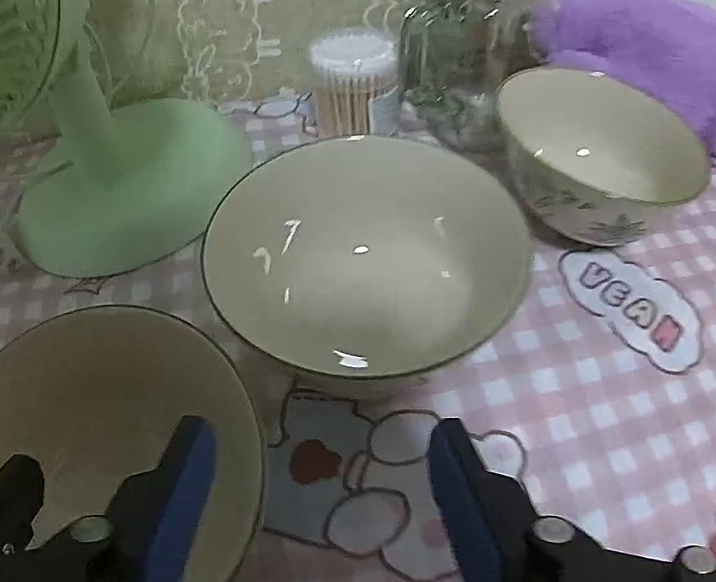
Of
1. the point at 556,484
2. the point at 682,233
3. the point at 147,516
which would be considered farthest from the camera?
the point at 682,233

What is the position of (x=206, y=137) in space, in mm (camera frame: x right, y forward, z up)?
(-100, 324, 103)

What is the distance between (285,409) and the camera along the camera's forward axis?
0.227 meters

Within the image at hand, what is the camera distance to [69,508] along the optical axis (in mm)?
167

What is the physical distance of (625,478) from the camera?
0.199 meters

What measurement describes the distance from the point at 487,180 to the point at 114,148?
234mm

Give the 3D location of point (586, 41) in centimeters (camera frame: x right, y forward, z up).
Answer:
(17.4, 32.7, 18.6)

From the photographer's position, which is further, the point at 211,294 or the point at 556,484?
the point at 556,484

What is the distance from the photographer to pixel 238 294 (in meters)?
0.194

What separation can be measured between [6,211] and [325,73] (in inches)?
10.22

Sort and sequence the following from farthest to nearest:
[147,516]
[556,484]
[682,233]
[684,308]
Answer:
[682,233]
[684,308]
[556,484]
[147,516]

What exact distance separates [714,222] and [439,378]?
0.242 m

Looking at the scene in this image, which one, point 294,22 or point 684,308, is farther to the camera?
point 294,22

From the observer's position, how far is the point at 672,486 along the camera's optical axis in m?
0.194

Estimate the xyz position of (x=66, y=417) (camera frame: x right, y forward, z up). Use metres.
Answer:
(-0.112, 0.171, -0.049)

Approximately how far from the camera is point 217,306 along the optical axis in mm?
175

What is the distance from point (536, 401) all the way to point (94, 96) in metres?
0.301

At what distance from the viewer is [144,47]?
347 millimetres

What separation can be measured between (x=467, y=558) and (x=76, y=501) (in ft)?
0.517

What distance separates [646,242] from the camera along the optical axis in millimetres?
287

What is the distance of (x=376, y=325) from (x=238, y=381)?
96 millimetres

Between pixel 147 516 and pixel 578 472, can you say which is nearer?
pixel 147 516

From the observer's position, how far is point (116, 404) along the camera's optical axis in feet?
0.573
